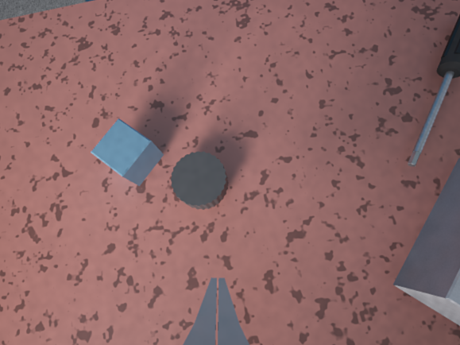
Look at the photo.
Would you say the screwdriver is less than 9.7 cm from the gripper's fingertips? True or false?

False.

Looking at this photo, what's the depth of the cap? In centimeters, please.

Approximately 18.9 cm.

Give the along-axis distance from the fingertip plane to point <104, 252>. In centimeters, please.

Approximately 7.6 cm.

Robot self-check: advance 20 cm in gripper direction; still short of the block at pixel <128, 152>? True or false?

False.

